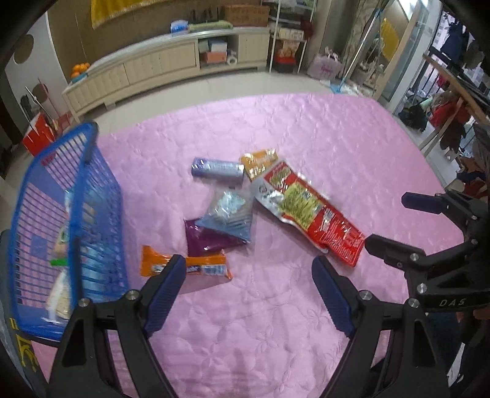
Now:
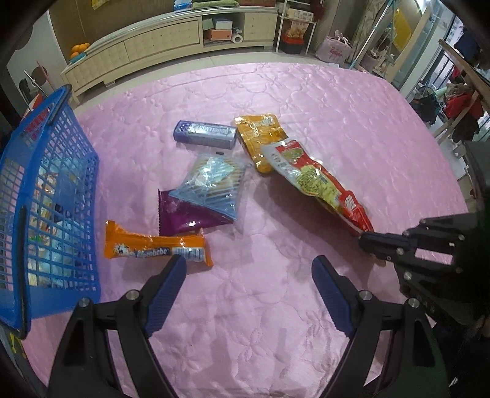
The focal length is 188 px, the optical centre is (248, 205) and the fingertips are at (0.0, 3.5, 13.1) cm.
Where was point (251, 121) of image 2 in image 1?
[256, 158]
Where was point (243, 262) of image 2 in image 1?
[256, 274]
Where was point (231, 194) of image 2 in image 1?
[245, 222]
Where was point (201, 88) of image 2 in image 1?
[209, 125]
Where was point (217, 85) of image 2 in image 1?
[223, 122]
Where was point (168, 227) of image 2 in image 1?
[195, 250]
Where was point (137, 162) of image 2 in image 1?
[159, 193]
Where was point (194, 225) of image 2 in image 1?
[216, 247]
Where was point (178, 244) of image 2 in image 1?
[204, 262]
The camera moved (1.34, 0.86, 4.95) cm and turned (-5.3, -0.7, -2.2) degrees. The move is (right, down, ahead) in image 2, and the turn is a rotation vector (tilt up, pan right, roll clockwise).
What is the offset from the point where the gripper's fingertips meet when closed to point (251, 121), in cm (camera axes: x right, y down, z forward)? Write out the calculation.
Match in image 1: (256, 158)
Lens distortion: too large to triangulate
Depth ~ 22.1 cm
Right of the camera ~ 0.5 cm
Down from the camera ~ -10.7 cm
Offset = (right, down, depth) - fingertips = (0.5, -10.7, 22.1) - (0.0, 3.5, 13.1) = (0.5, -14.2, 9.0) cm
Is that point where the fingertips would close? no
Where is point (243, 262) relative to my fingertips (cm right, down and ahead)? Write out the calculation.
Match in image 1: (256, 274)
Lens distortion: small
Corrected for the turn = (256, 274) rotated by (5.3, 0.7, 2.2) degrees = (256, 255)
Shift in x = 256 - 243 = 13 px
Pixels from centre = 256 - 248 = 8 px
Depth = (focal length * move right - pixels from centre * move ahead) / shift = (188 * 1.34 - 8 * 4.95) / 13 = (251.92 - 39.6) / 13 = 212.32 / 13 = 16.3 cm
Right of the camera ~ -0.4 cm
Down from the camera ~ 5.1 cm
Offset = (right, down, depth) - fingertips = (-0.4, 5.1, 16.3) - (0.0, 3.5, 13.1) = (-0.4, 1.6, 3.2) cm
Is that point where the fingertips would close? no
